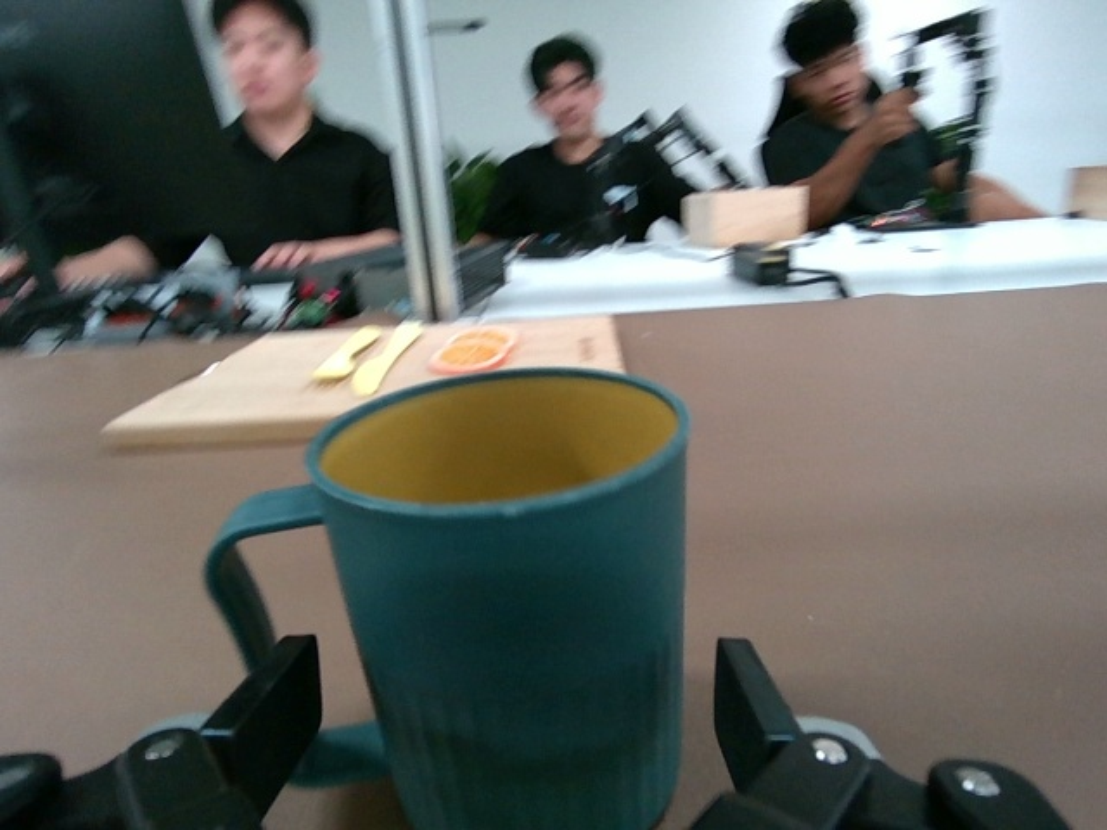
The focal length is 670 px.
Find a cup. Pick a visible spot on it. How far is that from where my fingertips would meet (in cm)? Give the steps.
Where the fingertips would meet: at (516, 675), depth ≈ 16.4 cm
Cup: at (497, 509), depth ≈ 11.4 cm
Forward = object depth − fingertip depth = 11.4 − 16.4 = -5.0 cm
Right of the fingertips ≈ 0.0 cm
Down from the fingertips ≈ -4.7 cm
Total distance = √(forward² + right² + down²) = √((-5.0)² + 0.0² + (-4.7)²) = 6.9 cm
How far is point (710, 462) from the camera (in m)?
0.350
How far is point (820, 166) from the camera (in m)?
1.841
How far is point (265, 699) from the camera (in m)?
0.122
